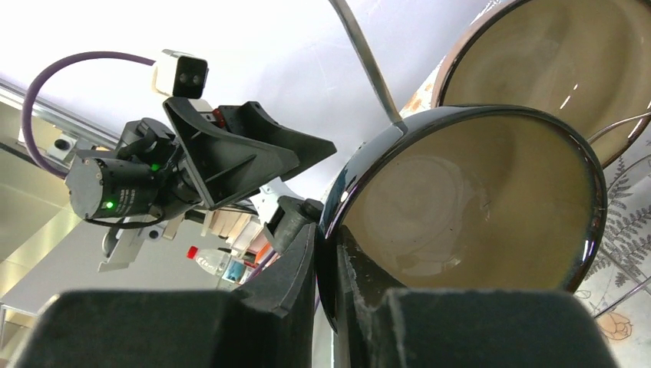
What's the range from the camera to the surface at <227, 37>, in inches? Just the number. 24.6
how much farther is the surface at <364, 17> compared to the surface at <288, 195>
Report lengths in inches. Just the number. 4.4
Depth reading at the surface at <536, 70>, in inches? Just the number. 8.6
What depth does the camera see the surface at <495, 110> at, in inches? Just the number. 4.8
